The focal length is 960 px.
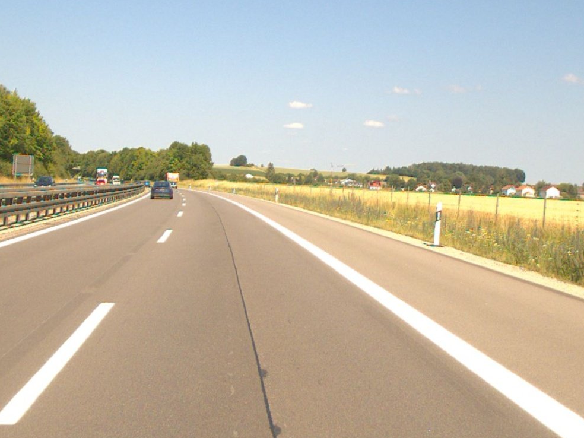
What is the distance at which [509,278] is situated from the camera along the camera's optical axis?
51.6ft

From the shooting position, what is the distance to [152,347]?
28.8 ft

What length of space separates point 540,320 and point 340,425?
5.39 meters

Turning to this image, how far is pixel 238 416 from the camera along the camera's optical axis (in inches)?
249

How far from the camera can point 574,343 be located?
9.41m

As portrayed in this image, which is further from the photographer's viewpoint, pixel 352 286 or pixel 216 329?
pixel 352 286

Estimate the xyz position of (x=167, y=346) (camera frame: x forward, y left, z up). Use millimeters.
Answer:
(8826, 1143, -1120)

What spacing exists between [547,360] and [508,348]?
0.57 metres

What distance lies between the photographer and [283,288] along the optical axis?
13.9 m

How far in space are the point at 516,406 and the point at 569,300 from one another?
251 inches

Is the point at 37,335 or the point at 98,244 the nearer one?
the point at 37,335

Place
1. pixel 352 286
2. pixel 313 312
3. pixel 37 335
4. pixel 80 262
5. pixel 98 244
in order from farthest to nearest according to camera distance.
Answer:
pixel 98 244 → pixel 80 262 → pixel 352 286 → pixel 313 312 → pixel 37 335

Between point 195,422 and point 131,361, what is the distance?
2.00 metres

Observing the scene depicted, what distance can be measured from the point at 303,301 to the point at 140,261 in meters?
6.29

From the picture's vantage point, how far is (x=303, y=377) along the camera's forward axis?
25.0ft

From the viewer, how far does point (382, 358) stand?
27.7 feet

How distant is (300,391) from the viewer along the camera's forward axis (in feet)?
23.3

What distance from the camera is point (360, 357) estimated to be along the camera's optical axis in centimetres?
840

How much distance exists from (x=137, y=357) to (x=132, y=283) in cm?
578

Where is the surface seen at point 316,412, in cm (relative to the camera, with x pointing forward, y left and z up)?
(650, -16, -123)

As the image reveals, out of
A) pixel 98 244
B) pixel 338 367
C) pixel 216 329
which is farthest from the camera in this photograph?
pixel 98 244

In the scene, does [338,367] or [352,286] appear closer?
[338,367]

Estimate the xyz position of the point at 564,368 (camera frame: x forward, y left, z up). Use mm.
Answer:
(8102, -2247, -1180)
